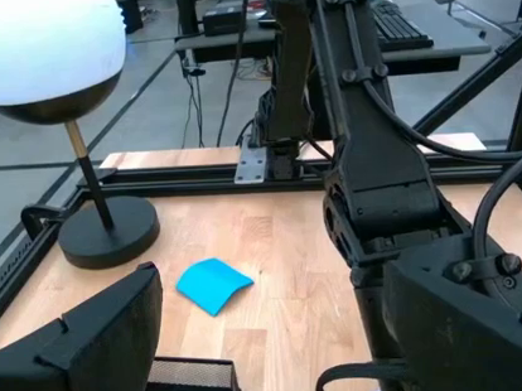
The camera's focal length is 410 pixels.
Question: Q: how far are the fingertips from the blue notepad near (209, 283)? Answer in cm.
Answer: 43.4 centimetres.

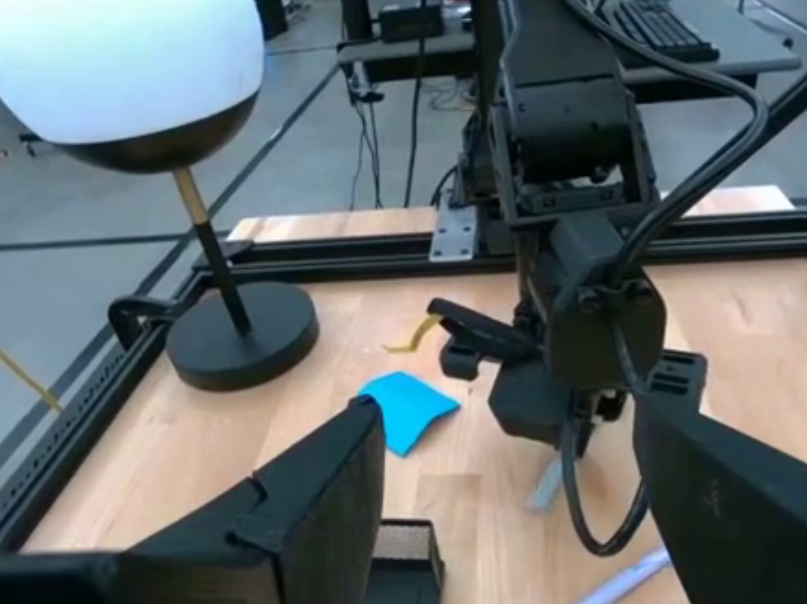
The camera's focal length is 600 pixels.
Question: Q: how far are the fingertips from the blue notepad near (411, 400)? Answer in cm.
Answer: 43.6 centimetres.

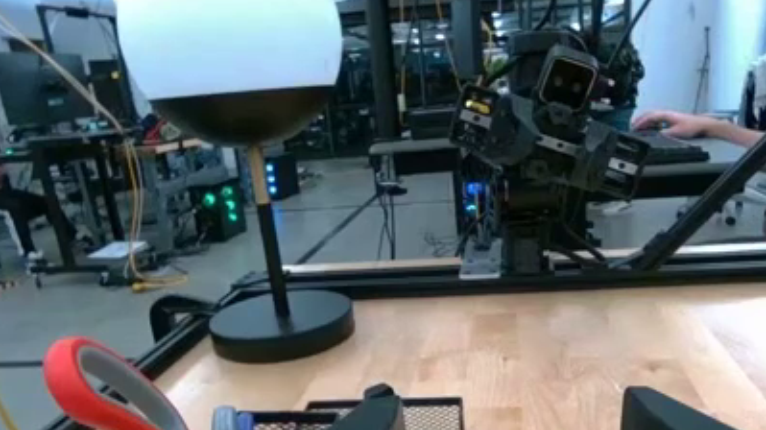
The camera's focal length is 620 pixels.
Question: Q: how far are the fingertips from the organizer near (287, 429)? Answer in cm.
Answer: 20.7 centimetres.

